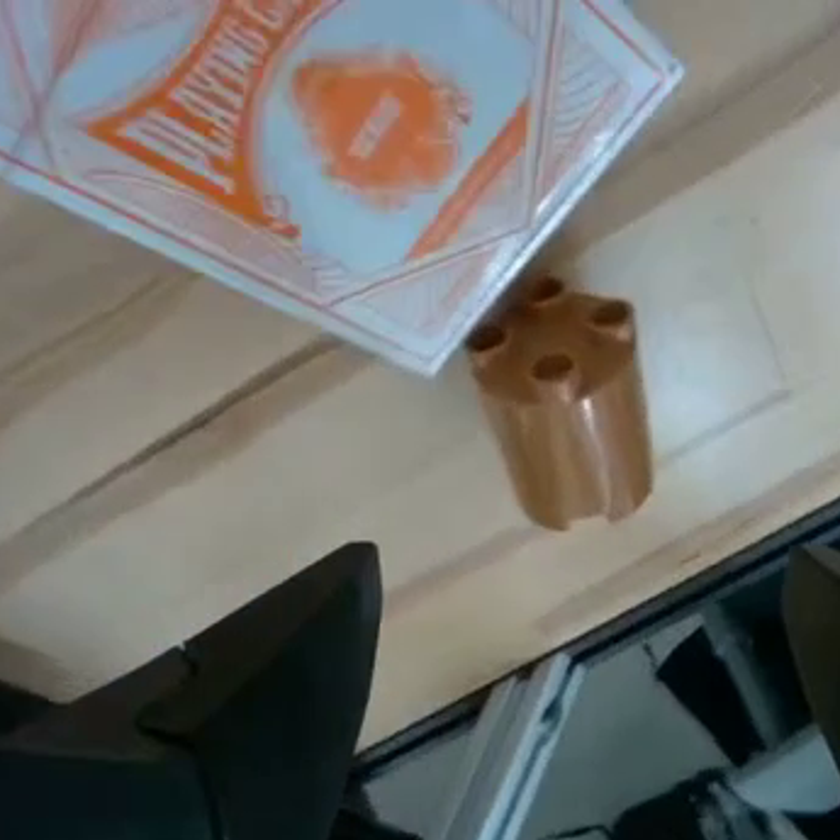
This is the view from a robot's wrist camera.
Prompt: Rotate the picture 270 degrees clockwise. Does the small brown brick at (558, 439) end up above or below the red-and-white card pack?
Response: Above

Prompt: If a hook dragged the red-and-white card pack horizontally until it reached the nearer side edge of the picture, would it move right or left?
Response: Left

